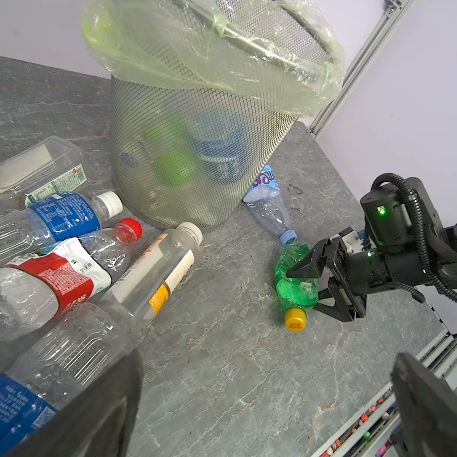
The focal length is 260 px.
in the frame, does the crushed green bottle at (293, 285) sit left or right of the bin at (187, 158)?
right
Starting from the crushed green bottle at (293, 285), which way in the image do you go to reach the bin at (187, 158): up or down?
up
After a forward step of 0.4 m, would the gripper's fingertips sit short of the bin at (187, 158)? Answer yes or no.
no
